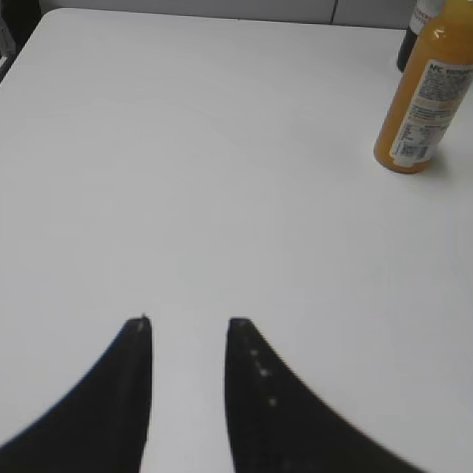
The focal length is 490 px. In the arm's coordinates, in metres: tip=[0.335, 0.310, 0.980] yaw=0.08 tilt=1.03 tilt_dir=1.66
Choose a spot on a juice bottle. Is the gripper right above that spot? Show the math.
Juice bottle: at (431, 90)
Going straight down, the gripper lands: below the picture
Error right in the picture ~ 0.205 m
Error up in the picture ~ 0.299 m
Picture right, in the arm's axes = (cos(yaw), sin(yaw)) = (cos(0.08), sin(0.08)) = (0.997, 0.080)
Picture up, in the arm's axes = (-sin(yaw), cos(yaw)) = (-0.080, 0.997)
Move = error right * picture right + error up * picture up = 0.205 * (0.997, 0.080) + 0.299 * (-0.080, 0.997) = (0.180, 0.315) m
New position = tip + move = (0.335, 0.310) + (0.180, 0.315) = (0.515, 0.625) m
Length of the move = sqrt(0.180**2 + 0.315**2) = 0.363 m
Lined up (within 0.02 m)? 0.363 >= 0.02, so no
